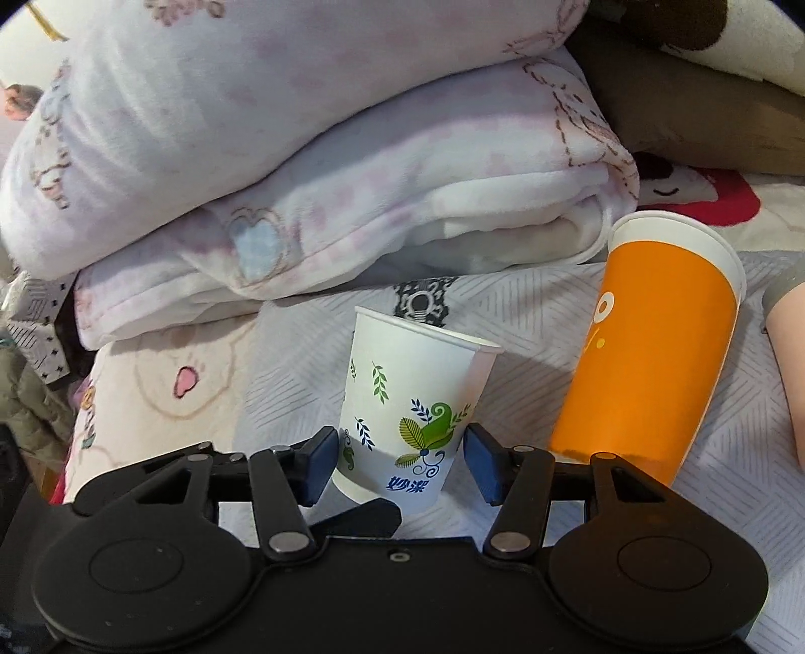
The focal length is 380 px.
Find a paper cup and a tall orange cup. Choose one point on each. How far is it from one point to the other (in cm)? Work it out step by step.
Paper cup: pixel (415, 378), depth ≈ 12.5 cm
Tall orange cup: pixel (672, 294), depth ≈ 12.7 cm
Gap in the image plane ≈ 11.6 cm
Depth gap = 12.7 - 12.5 = 0.2 cm
Straight-line distance = √(gap in the image plane² + depth gap²) = √(11.6² + 0.2²) = 11.6 cm
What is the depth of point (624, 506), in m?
0.062
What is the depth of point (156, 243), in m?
0.284
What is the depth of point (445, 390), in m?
0.126
